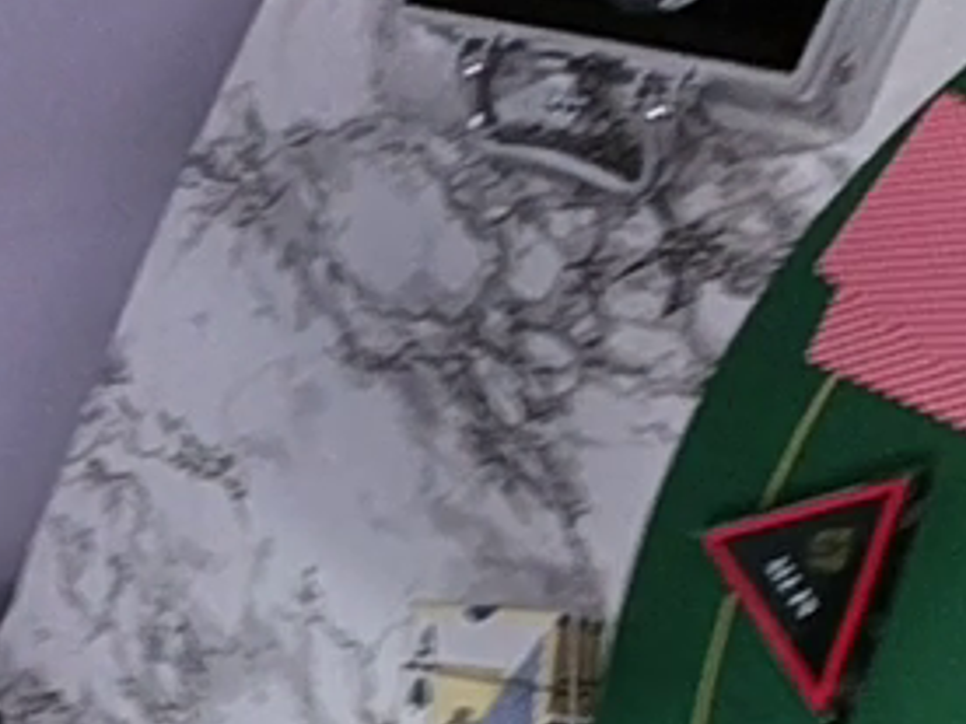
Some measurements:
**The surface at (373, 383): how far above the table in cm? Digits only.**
0

